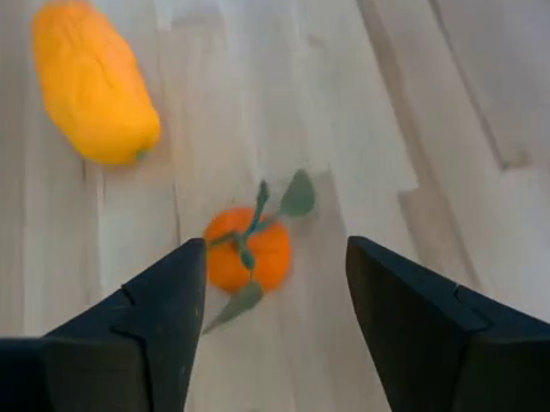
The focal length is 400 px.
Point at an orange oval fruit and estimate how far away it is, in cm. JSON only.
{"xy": [100, 108], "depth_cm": 20.1}
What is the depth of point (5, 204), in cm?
23.2
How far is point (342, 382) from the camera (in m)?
0.184
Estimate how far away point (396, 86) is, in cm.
23.1
